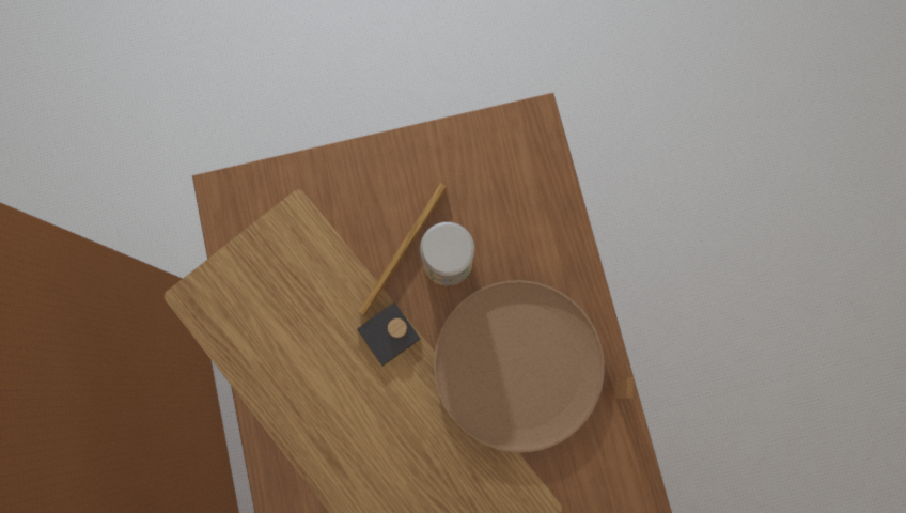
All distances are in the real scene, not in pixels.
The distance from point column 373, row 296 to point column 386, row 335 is 5.9 centimetres.
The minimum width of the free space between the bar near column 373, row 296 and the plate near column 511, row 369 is 10.7 centimetres.
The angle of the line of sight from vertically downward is 10 degrees.
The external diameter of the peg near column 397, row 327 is 2.7 centimetres.
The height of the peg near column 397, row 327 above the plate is 1.4 centimetres.
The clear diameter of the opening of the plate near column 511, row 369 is 24.0 centimetres.
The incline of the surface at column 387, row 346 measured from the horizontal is 0 degrees.
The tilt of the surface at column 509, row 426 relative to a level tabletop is 4 degrees.
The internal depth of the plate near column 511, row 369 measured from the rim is 1.4 centimetres.
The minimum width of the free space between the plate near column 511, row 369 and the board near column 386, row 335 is 2.6 centimetres.
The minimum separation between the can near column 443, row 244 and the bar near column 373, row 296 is 2.4 centimetres.
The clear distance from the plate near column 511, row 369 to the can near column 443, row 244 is 2.5 centimetres.
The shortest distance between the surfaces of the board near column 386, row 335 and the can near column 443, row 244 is 6.3 centimetres.
